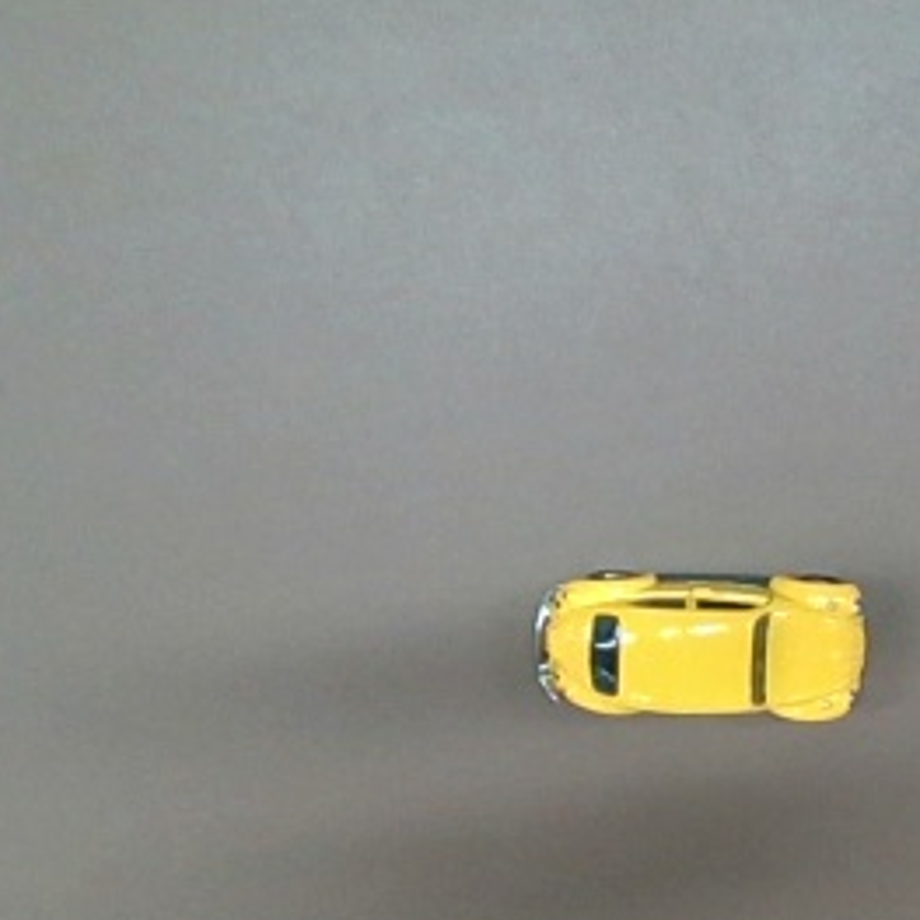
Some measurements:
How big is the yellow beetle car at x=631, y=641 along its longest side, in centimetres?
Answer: It comes to about 10.7 centimetres.
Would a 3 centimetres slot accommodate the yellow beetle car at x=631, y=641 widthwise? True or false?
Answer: False
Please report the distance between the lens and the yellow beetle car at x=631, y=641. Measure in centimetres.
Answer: That's 43.5 centimetres.
